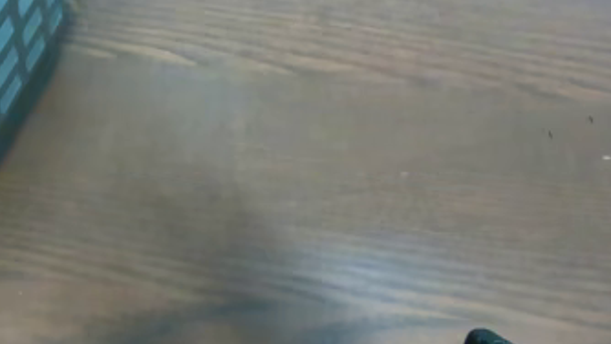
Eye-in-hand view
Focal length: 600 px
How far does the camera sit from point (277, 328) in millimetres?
about 331 millimetres
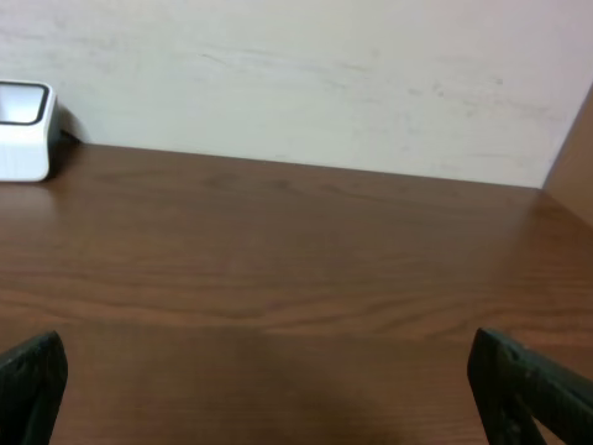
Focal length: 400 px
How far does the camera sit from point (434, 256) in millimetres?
about 455 millimetres
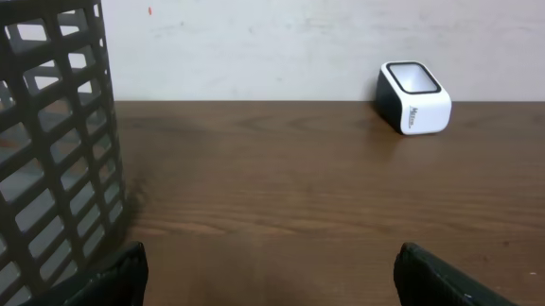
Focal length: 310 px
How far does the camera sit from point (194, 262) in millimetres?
about 284 millimetres
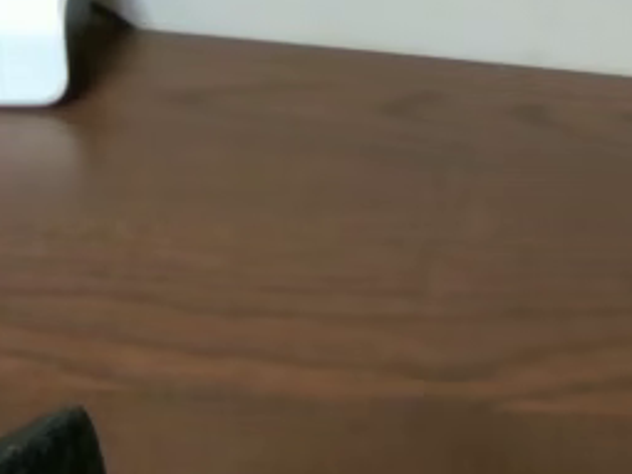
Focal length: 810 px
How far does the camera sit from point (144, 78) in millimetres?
about 551 millimetres
